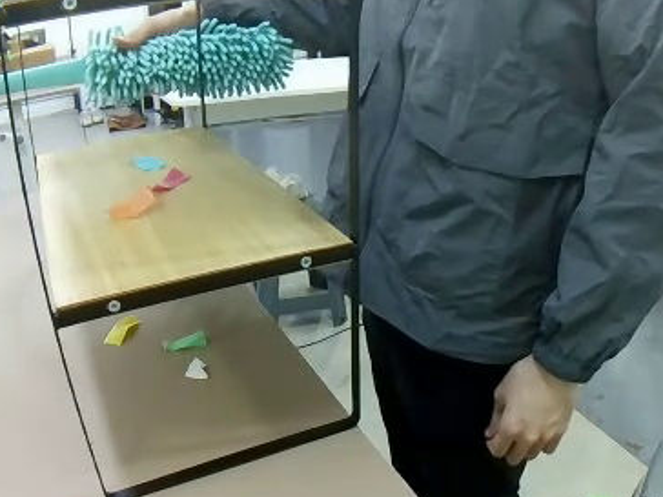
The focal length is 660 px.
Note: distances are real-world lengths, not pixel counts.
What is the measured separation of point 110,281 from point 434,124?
348 mm

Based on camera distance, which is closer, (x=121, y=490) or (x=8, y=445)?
(x=121, y=490)

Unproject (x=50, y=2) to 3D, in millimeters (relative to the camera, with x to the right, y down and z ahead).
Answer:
(-147, -132, 308)

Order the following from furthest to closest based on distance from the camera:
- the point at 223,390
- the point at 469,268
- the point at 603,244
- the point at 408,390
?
the point at 408,390
the point at 469,268
the point at 223,390
the point at 603,244

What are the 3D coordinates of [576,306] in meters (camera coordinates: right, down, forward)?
(0.205, 0.046, 0.524)

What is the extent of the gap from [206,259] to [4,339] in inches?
14.27

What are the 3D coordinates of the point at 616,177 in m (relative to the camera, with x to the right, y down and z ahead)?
(0.228, -0.062, 0.496)

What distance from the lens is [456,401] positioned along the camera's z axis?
73.9cm

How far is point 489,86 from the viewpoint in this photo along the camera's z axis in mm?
565

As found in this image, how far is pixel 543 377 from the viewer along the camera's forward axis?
577 millimetres

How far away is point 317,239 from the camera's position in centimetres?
45.8

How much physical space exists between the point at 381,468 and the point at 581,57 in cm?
38.1

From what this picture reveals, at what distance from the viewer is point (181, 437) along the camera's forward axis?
50.7 cm

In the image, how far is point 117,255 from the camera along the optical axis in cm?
43.8

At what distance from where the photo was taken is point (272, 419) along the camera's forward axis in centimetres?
53.1

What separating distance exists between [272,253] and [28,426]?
0.281m

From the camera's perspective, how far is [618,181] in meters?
0.495

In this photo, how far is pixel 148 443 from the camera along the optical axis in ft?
1.645

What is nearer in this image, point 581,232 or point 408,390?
point 581,232

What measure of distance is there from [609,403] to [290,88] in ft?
4.450

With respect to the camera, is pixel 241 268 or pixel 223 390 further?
pixel 223 390

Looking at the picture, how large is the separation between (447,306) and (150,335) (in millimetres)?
308

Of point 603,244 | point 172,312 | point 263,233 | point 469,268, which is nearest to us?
point 263,233
